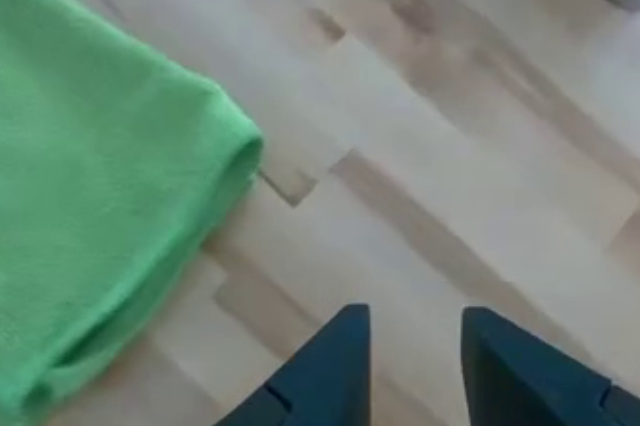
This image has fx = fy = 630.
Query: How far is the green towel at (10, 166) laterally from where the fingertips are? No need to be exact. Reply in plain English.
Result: 169 mm left, more or less.
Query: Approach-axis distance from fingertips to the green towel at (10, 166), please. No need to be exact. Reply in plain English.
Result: 168 mm ahead.
